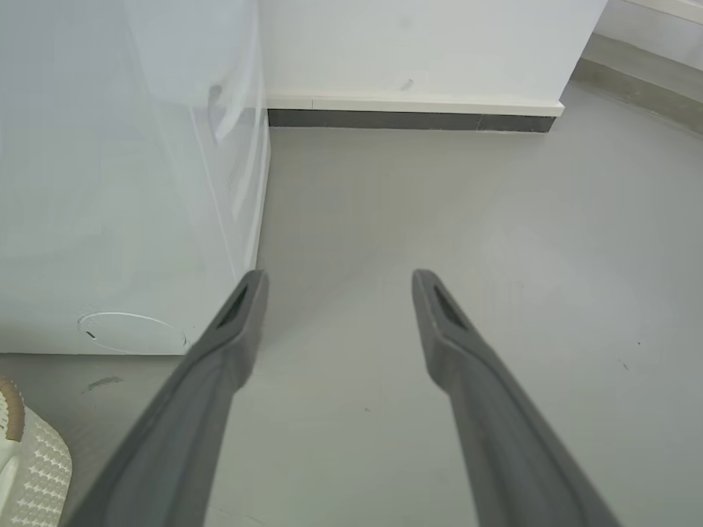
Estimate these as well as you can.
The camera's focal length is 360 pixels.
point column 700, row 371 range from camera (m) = 0.524
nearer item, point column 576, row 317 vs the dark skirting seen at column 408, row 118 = point column 576, row 317
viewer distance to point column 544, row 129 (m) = 0.893
